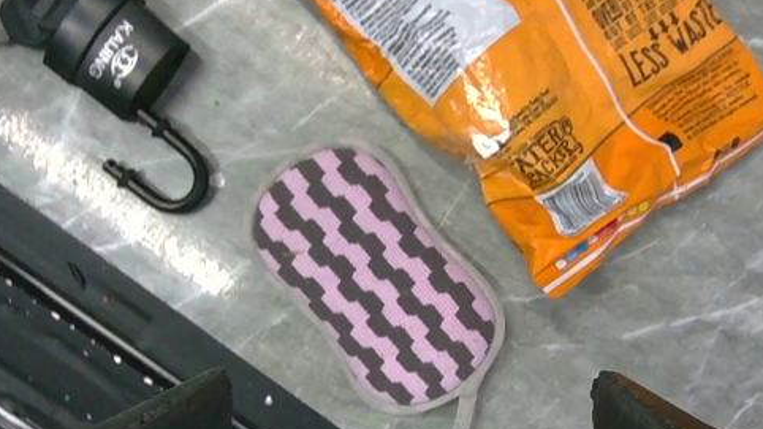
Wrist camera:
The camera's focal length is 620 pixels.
(1) Report the distance the orange snack bag at (x=569, y=62) lies ahead of the fingertips along the gripper's heading.
Solution: 20.7 centimetres
(2) Does the ray from the fingers go within 4 centimetres of the orange snack bag at (x=569, y=62)?
Solution: no
(3) Left or right: where is the black padlock at (x=111, y=49) relative to the jaws?
Solution: left
(4) How far to go forward till I'm level with the black padlock at (x=111, y=49)?
Solution: 21.2 centimetres
